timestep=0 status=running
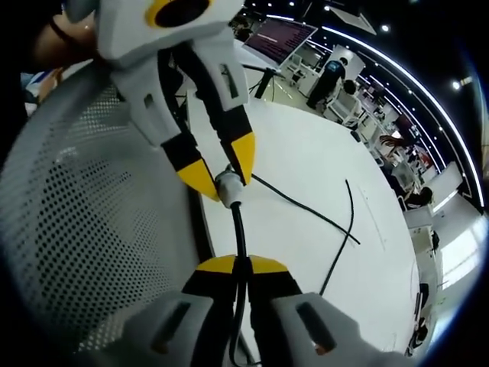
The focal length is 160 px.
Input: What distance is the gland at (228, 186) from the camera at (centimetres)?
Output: 12.3 centimetres.
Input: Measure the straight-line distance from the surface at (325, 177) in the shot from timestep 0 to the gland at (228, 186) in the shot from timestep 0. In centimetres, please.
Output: 41.9 centimetres.
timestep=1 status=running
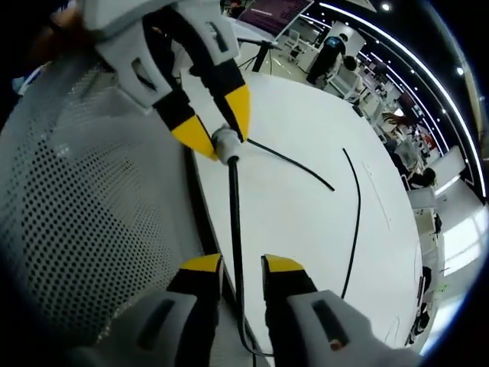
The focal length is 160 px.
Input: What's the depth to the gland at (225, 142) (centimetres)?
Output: 11.0 centimetres.
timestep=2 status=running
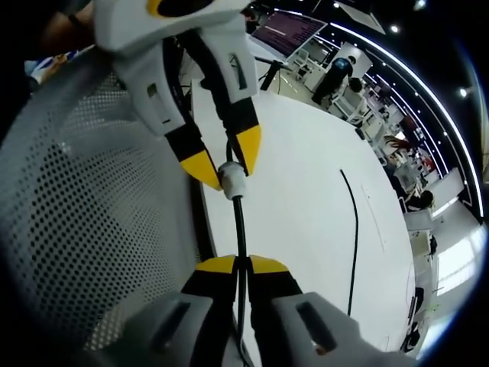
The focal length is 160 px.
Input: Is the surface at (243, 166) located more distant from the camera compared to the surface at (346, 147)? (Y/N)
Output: N.
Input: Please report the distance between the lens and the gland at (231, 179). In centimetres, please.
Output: 11.8 centimetres.
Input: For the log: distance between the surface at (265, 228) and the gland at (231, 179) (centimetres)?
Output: 18.1 centimetres.
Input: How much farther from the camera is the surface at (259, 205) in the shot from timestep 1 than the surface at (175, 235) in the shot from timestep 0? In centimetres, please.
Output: 4.8 centimetres.
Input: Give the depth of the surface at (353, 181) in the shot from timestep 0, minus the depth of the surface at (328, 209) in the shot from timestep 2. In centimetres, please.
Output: 16.0 centimetres.
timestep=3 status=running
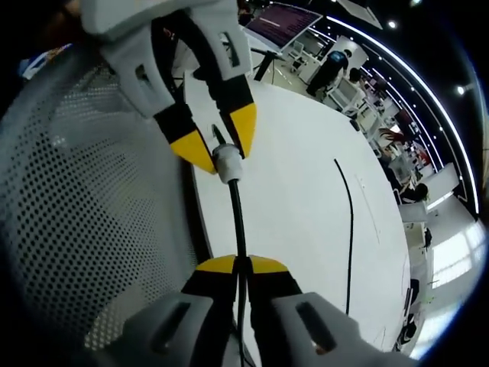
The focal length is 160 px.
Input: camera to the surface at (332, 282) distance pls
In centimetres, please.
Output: 27.1 centimetres.
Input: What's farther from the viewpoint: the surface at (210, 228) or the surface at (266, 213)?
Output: The surface at (266, 213).
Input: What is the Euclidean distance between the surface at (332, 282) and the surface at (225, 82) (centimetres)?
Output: 39.4 centimetres.
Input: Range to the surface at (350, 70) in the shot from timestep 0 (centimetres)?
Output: 302.2 centimetres.
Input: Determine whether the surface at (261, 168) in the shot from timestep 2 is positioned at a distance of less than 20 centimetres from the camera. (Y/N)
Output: N.
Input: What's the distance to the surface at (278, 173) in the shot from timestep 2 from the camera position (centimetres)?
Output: 35.2 centimetres.
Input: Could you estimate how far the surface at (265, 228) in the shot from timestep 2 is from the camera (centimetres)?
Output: 27.4 centimetres.
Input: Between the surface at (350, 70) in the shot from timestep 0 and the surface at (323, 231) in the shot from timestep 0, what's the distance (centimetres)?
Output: 523.1 centimetres.
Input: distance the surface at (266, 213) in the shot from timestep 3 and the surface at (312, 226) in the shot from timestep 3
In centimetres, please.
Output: 11.4 centimetres.
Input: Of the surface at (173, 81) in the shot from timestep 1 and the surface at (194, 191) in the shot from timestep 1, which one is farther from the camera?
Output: The surface at (194, 191) in the shot from timestep 1.
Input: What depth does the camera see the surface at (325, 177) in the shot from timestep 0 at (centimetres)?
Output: 45.0 centimetres.
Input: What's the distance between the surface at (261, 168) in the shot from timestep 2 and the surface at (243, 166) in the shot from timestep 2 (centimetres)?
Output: 21.8 centimetres.
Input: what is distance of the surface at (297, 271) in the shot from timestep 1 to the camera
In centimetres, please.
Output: 7.9 centimetres.
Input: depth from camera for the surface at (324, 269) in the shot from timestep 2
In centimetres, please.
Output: 27.5 centimetres.
